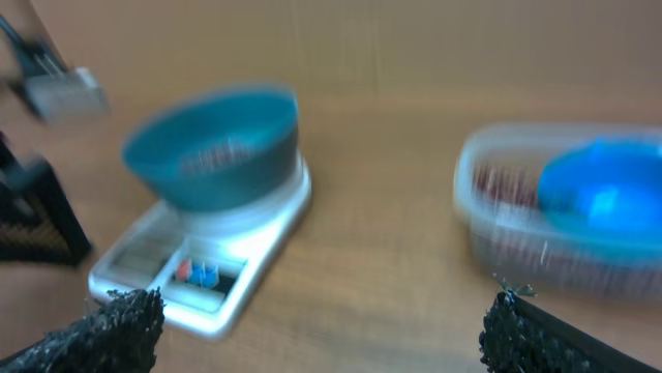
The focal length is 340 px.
<question>Along the approach axis, how far is the bowl at (205, 181) ahead of the jaws, in mm?</question>
<answer>164mm</answer>
<question>Am I, at my fingertips, closer than 420mm to the scale at (201, 255)?</question>
<answer>yes</answer>
<question>I need to center on the bowl at (205, 181). Shift left or right?</question>
<answer>left</answer>
